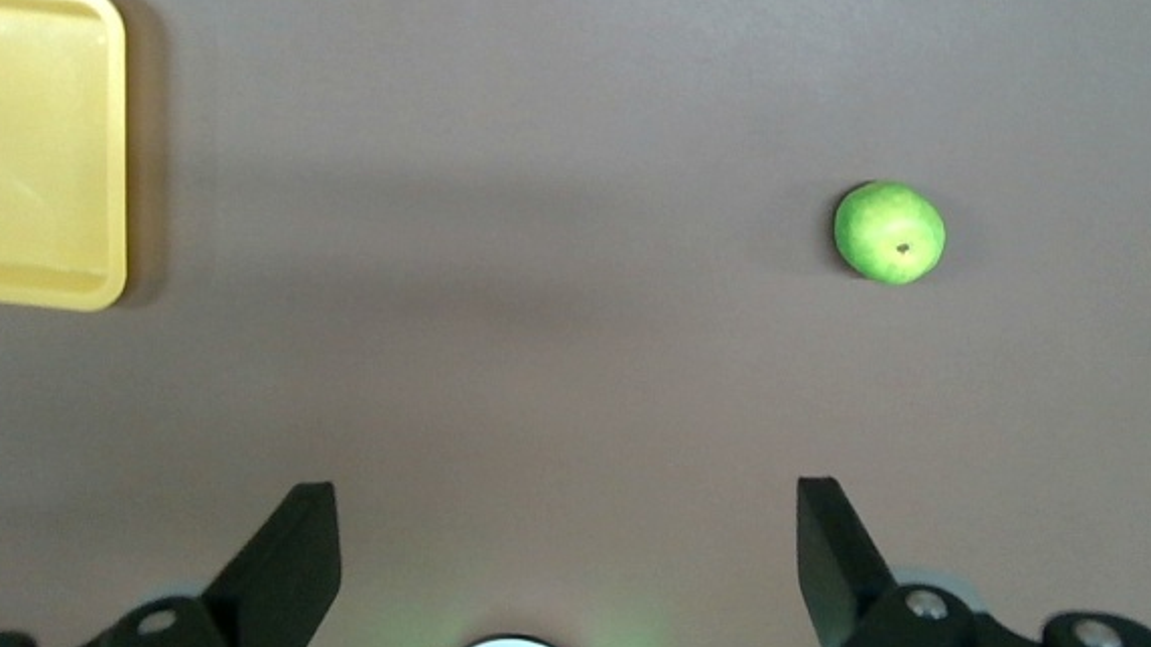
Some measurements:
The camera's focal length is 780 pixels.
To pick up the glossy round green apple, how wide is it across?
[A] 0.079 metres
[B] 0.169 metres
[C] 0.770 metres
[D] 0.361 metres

[A] 0.079 metres

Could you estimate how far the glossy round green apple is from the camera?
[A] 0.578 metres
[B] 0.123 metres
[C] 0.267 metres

[A] 0.578 metres

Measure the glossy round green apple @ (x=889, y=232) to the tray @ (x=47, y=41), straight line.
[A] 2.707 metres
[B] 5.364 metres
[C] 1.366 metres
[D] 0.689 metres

[D] 0.689 metres

